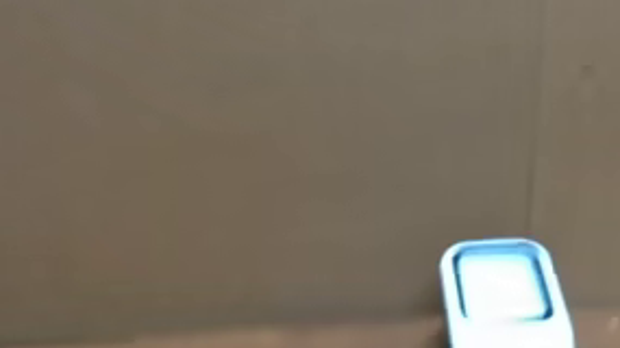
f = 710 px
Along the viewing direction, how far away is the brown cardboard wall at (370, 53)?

57.9 centimetres.

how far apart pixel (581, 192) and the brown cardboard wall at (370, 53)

22.2 centimetres.

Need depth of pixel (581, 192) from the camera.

60.3 centimetres.

